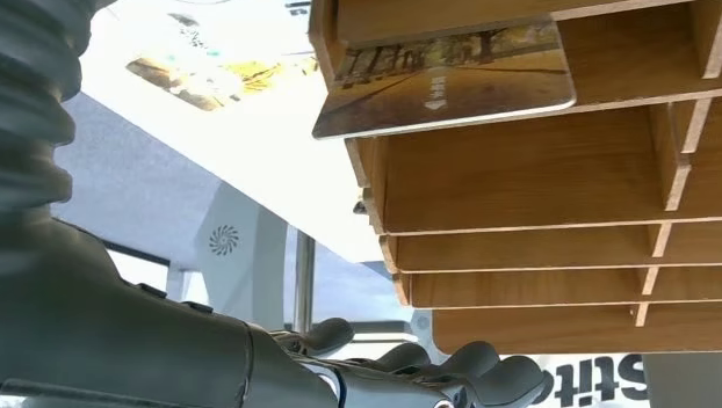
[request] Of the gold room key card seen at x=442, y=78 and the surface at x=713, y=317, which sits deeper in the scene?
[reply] the surface at x=713, y=317
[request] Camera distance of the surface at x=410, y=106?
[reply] 10.3 cm
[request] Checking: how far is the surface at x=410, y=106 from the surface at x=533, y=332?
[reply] 15.8 cm
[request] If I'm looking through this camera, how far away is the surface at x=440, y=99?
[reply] 10.2 cm
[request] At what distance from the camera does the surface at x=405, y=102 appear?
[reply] 10.5 cm
